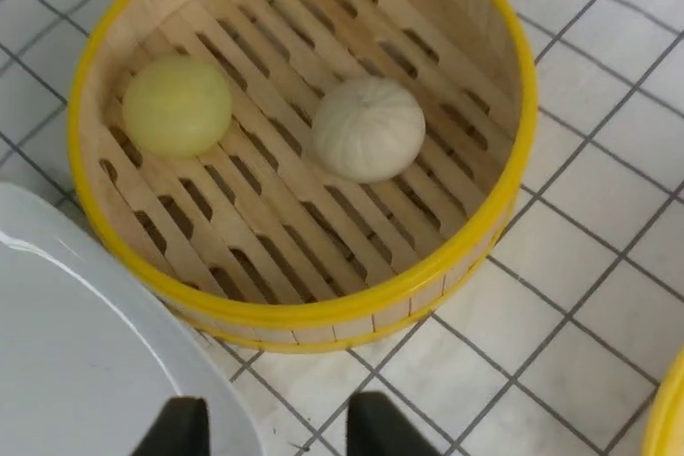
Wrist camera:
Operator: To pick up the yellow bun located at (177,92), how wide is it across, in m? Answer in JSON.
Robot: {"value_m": 0.055}
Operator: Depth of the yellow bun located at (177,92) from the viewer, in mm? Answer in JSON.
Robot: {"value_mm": 389}
